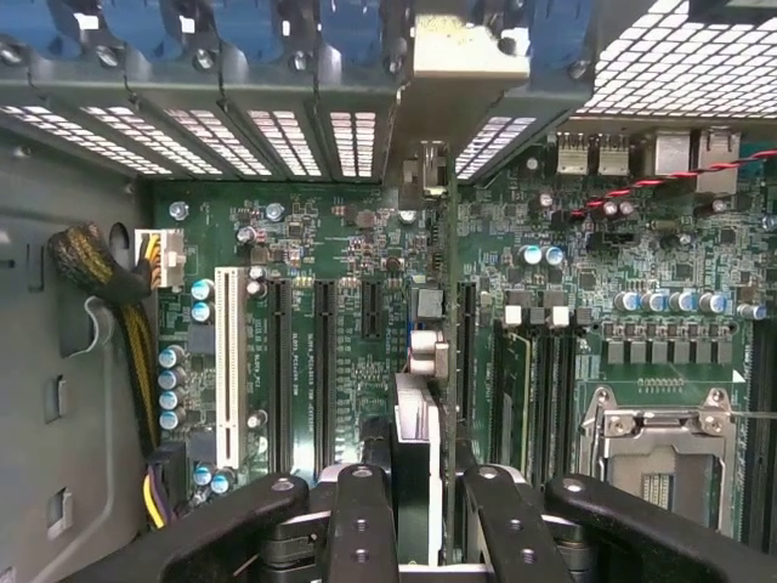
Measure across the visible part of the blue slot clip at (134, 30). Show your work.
Physical span: about 1.3 cm
Edge pixels: (109, 30), (180, 30)
Span in the image = 180 - 109 = 71 px
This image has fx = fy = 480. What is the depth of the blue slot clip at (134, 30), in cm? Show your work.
Depth = focal length * physical span / span in the image = 480 * 1.3 / 71 = 8.8 cm
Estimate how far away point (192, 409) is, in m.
0.212
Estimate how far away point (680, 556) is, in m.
0.079
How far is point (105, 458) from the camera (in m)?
0.183
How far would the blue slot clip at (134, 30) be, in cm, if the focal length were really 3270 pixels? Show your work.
Depth = focal length * physical span / span in the image = 3270 * 1.3 / 71 = 59.9 cm
